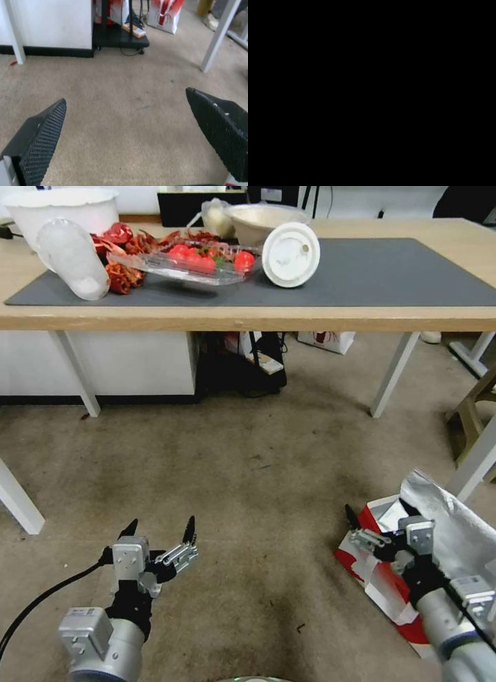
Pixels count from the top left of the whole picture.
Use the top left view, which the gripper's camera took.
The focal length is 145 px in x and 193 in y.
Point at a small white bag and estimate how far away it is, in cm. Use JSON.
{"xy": [166, 7], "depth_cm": 132.2}
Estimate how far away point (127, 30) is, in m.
1.133
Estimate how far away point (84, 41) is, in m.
0.928
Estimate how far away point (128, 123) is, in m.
0.654
